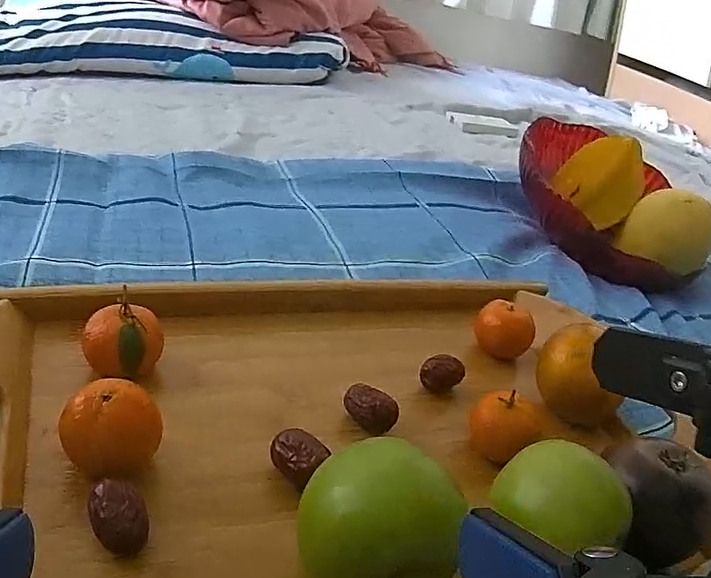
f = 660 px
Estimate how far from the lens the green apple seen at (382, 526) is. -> 19.6 centimetres
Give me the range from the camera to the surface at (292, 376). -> 33.6 centimetres
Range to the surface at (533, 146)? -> 61.1 centimetres
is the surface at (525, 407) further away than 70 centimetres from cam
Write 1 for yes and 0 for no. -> 0
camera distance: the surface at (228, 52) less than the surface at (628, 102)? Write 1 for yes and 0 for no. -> 1
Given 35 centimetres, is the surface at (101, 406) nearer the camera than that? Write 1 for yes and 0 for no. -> 1
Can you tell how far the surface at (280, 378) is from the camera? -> 33.2 centimetres
